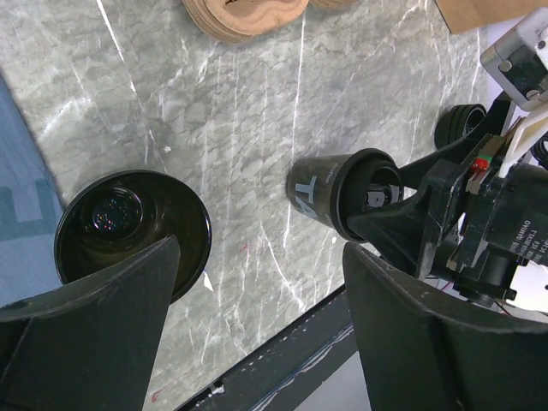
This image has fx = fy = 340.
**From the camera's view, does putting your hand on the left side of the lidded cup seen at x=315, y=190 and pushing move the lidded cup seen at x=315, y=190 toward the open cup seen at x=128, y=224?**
No

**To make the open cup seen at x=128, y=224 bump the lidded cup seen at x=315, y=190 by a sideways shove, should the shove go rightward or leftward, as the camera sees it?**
Rightward

